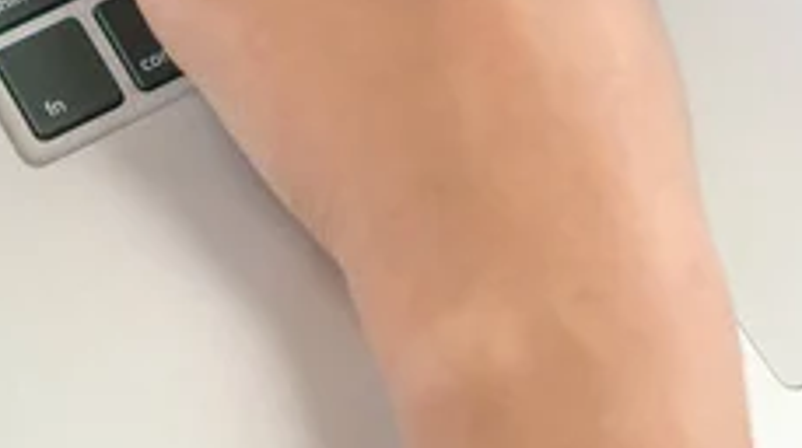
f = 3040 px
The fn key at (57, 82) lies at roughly 544 mm from the camera.
